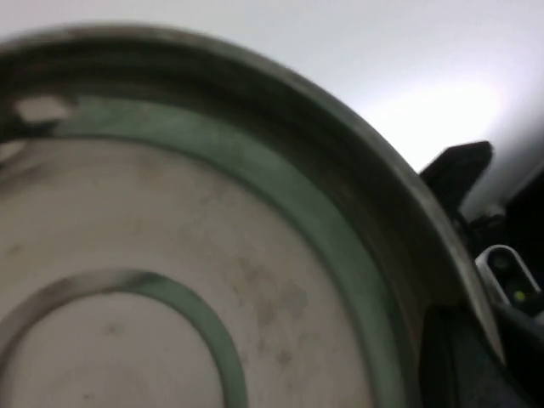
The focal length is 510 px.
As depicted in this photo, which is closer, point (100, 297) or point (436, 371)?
point (436, 371)

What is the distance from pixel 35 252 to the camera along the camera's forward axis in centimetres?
17.2

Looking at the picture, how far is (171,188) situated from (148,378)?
62mm

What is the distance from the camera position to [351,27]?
0.67 meters

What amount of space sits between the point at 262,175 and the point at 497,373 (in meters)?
0.10

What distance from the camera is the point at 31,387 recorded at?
16.6cm

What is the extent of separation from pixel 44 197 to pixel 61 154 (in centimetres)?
1.6

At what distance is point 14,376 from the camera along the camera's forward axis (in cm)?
16.7

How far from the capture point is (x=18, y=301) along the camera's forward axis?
17.0 cm

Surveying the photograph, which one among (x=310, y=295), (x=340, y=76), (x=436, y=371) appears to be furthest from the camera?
(x=340, y=76)

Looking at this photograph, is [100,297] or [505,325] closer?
[505,325]

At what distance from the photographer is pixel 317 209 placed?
0.531ft

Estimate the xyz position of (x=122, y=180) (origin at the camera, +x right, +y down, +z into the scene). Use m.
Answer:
(-0.049, -0.010, 0.174)

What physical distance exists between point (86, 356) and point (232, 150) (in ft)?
0.27

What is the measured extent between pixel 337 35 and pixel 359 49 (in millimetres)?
43

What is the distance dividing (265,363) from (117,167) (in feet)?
0.27

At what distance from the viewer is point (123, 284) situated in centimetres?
17.3

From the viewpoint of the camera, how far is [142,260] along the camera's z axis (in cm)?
17.3

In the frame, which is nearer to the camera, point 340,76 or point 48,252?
point 48,252

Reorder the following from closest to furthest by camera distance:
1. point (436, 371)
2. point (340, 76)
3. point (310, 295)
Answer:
point (436, 371) → point (310, 295) → point (340, 76)

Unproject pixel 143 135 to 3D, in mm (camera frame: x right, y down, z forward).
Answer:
(-42, -25, 170)

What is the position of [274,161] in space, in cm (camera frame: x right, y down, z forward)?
(0.2, -1.6, 16.4)

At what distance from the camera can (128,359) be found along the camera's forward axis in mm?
167
